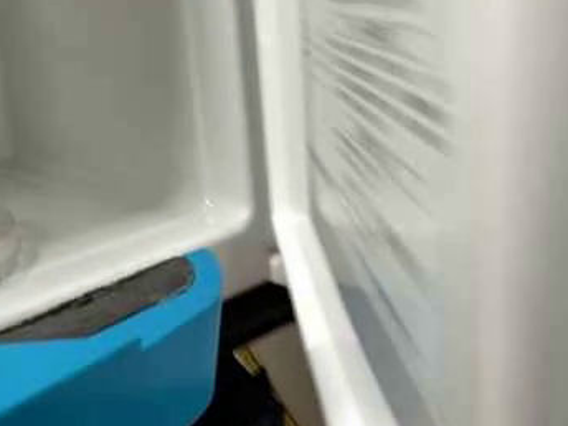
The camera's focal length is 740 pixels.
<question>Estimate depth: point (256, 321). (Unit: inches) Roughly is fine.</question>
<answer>about 14 inches</answer>
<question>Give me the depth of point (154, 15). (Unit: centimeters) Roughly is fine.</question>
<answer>about 36 centimeters</answer>
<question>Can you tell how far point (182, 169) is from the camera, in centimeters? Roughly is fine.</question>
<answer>about 38 centimeters</answer>
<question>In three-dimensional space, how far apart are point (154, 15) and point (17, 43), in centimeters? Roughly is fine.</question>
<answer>about 15 centimeters</answer>
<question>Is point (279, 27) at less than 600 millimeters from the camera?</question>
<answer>yep</answer>
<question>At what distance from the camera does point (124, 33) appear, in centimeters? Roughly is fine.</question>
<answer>about 38 centimeters</answer>
